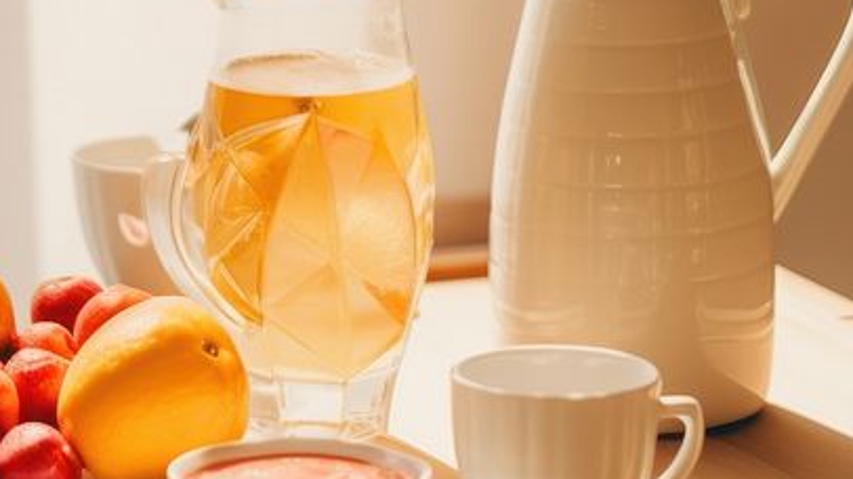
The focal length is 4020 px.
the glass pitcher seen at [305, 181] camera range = 1.70 m
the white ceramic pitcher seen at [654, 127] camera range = 1.74 m
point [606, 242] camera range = 1.74 m
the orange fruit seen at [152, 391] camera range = 1.65 m
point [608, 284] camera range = 1.74 m
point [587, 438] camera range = 1.54 m
